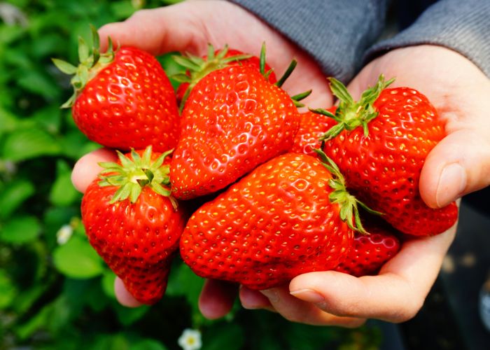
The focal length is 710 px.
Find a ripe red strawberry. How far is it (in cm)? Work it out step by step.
Location: (273, 225)
Edge pixels: (182, 257), (351, 197)
Span in pixels = sqrt((351 - 182)^2 + (257 - 197)^2) = 179 px
Actual span: about 5.6 cm
Depth = focal length * actual span / span in pixels = 710 * 5.6 / 179 = 22.2 cm
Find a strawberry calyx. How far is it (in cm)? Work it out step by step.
Location: (344, 196)
Edge pixels: (317, 148), (365, 234)
Span in pixels = sqrt((365 - 317)^2 + (234 - 148)^2) = 98 px
Actual span: about 3.0 cm
Depth = focal length * actual span / span in pixels = 710 * 3.0 / 98 = 21.7 cm
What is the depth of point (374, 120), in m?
0.224
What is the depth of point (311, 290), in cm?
21.4
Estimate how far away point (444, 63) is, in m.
0.254
